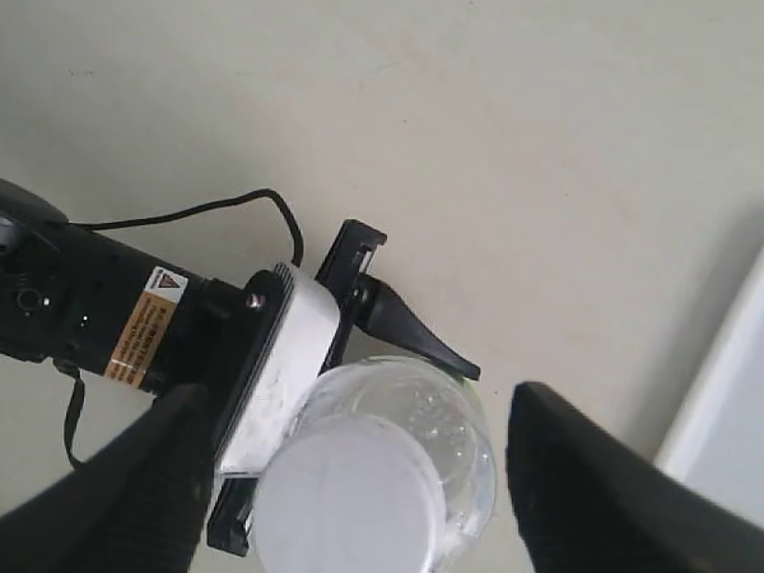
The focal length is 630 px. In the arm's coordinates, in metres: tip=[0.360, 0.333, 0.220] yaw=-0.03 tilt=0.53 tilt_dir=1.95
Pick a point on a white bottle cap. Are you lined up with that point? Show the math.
White bottle cap: at (349, 502)
Spot straight below the gripper: (376, 421)
Gap right in the image ≈ -0.005 m
Gap up in the image ≈ -0.015 m
Image right, in the arm's axes = (cos(yaw), sin(yaw)) = (cos(-0.03), sin(-0.03)) = (1.000, -0.030)
Image up, in the arm's axes = (-sin(yaw), cos(yaw)) = (0.030, 1.000)
Move = gap right × image right + gap up × image up = -0.005 × (1.000, -0.030) + (-0.015) × (0.030, 1.000) = (-0.005, -0.015) m
Goal = tip + move = (0.360, 0.333) + (-0.005, -0.015) = (0.355, 0.318) m
Distance to move = √((-0.005)² + (-0.015)²) = 0.016 m
Lined up (within 0.02 m)? 0.016 < 0.02, so yes
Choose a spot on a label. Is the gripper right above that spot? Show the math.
Label: at (145, 327)
Spot straight below the gripper: (376, 421)
Gap right in the image ≈ -0.118 m
Gap up in the image ≈ 0.019 m
Image right, in the arm's axes = (cos(yaw), sin(yaw)) = (cos(-0.03), sin(-0.03)) = (1.000, -0.030)
Image up, in the arm's axes = (-sin(yaw), cos(yaw)) = (0.030, 1.000)
Move = gap right × image right + gap up × image up = -0.118 × (1.000, -0.030) + 0.019 × (0.030, 1.000) = (-0.117, 0.023) m
Goal = tip + move = (0.360, 0.333) + (-0.117, 0.023) = (0.243, 0.356) m
Distance to move = √((-0.117)² + 0.023²) = 0.119 m
Lined up (within 0.02 m)? 0.119 ≥ 0.02, so no
